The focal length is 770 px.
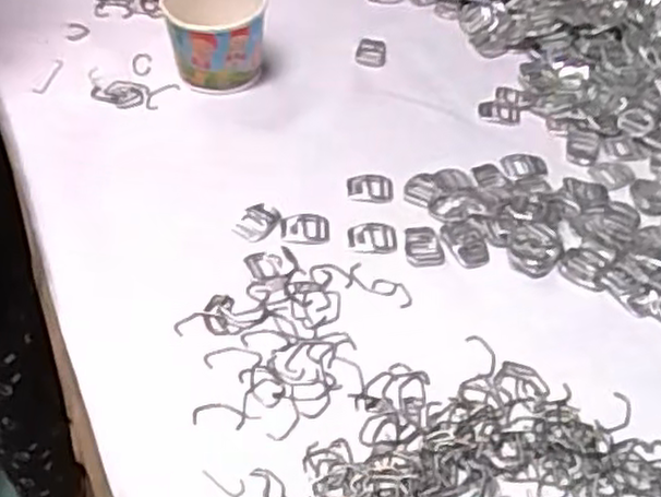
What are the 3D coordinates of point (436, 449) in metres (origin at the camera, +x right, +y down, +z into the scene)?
(0.067, 0.127, 0.486)

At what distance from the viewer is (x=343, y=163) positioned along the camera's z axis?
0.669 m

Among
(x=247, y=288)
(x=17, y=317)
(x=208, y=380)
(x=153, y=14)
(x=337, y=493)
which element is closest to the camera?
(x=337, y=493)

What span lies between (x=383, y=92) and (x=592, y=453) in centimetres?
40.1

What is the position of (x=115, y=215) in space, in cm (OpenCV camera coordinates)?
(-17.5, -2.6, 63.1)

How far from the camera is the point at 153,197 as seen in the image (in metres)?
0.645

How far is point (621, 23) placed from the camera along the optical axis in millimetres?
822

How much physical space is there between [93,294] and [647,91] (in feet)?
1.832

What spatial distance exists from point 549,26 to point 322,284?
41.7cm

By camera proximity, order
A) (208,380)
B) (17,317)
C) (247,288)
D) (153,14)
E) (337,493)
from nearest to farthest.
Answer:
(337,493), (208,380), (247,288), (153,14), (17,317)

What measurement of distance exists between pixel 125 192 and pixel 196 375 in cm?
19.8

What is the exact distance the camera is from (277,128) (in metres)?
0.707

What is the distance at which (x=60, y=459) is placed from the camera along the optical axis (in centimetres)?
104.2

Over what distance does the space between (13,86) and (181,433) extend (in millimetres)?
392

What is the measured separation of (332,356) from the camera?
53.6 cm

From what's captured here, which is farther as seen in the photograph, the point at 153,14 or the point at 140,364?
the point at 153,14

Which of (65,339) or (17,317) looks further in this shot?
(17,317)

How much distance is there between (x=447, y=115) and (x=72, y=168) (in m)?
0.339

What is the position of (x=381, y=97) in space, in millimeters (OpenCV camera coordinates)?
(48, -143, 743)

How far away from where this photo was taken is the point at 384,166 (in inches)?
26.31

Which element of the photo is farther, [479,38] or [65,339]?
[479,38]

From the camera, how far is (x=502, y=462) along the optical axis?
48.3cm

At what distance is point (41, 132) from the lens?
0.685 metres
